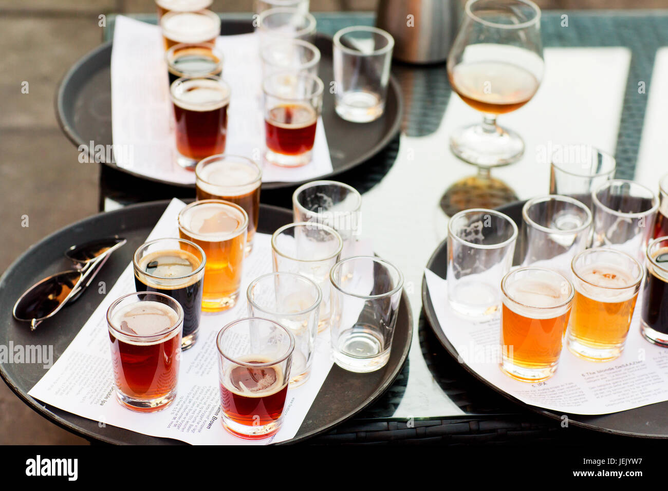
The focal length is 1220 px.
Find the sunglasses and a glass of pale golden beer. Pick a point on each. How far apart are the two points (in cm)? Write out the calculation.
Sunglasses: at (66, 282), depth ~ 109.5 cm
Glass of pale golden beer: at (533, 321), depth ~ 99.4 cm
Gap across the image ~ 40.4 cm
Depth gap = 109.5 - 99.4 = 10.1 cm
Straight-line distance = sqrt(gap across the image**2 + depth gap**2) = sqrt(40.4**2 + 10.1**2) = 41.6 cm
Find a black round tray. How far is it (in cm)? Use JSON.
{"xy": [341, 134], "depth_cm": 137.5}
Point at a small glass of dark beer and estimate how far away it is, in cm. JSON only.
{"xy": [254, 376], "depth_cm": 94.8}
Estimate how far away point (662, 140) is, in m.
1.38
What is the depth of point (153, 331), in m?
0.98
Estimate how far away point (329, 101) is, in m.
1.45
